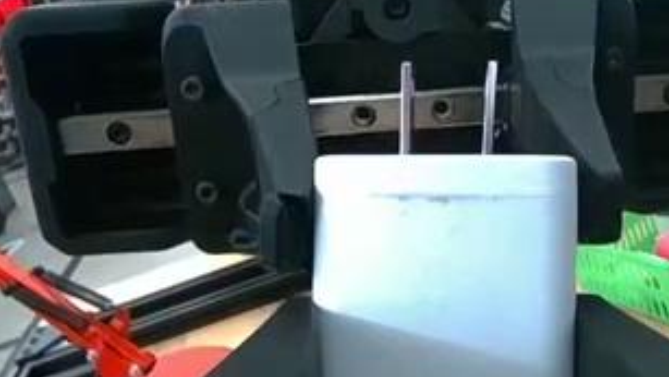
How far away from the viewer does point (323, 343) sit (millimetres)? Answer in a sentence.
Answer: From where the picture was taken, point (323, 343) is about 98 mm away.
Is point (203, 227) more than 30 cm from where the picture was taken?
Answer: No.
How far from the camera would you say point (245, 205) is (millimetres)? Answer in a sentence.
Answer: Along the camera's viewing axis, point (245, 205) is 166 mm out.
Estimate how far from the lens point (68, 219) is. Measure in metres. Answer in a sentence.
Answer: Relative to the camera, point (68, 219) sits at a depth of 0.181 m.
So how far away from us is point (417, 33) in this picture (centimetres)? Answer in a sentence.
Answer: From the lens, point (417, 33) is about 18.2 cm away.
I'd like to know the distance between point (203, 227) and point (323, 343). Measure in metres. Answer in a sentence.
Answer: The Euclidean distance from point (203, 227) to point (323, 343) measures 0.077 m.
